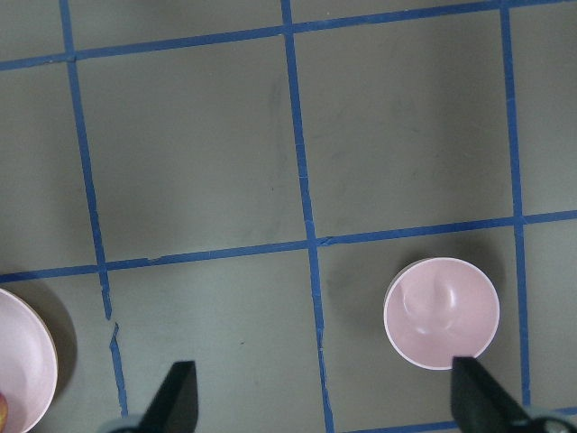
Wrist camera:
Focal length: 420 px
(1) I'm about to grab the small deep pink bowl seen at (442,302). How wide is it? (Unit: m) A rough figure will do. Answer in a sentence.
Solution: The small deep pink bowl seen at (442,302) is approximately 0.12 m in width.
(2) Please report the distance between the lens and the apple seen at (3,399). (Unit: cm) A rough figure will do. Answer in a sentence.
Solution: In this image, the depth of the apple seen at (3,399) is roughly 48 cm.
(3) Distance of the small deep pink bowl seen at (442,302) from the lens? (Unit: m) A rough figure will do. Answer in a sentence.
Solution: The range from the camera to the small deep pink bowl seen at (442,302) is 0.48 m.
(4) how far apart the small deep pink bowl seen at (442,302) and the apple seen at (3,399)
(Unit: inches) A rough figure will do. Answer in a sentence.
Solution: The Euclidean distance from the small deep pink bowl seen at (442,302) to the apple seen at (3,399) measures 20 in.
